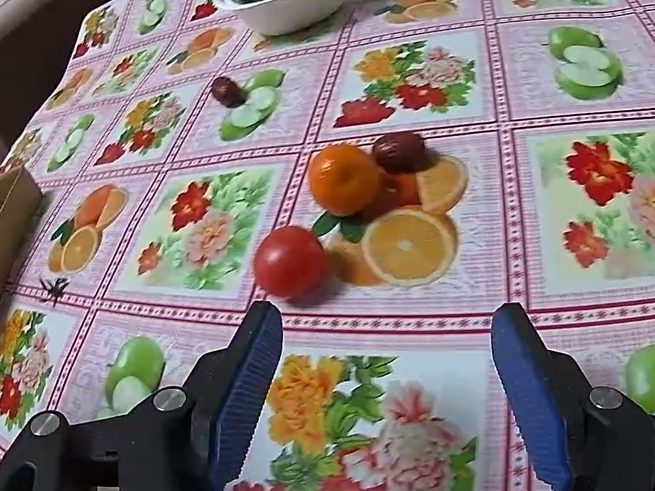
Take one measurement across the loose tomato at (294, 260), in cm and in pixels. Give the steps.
Physical span ~ 3.6 cm
Edge pixels: (263, 292), (318, 237)
Span in pixels = sqrt((318 - 263)**2 + (292 - 237)**2) = 78 px
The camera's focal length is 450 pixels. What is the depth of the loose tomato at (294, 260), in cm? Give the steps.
Distance = focal length * physical span / span in pixels = 450 * 3.6 / 78 = 20.8 cm
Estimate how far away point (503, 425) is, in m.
0.144
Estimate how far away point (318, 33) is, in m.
0.390
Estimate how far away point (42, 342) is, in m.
0.223
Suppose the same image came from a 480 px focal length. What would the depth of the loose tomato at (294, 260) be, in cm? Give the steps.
Distance = focal length * physical span / span in pixels = 480 * 3.6 / 78 = 22.2 cm
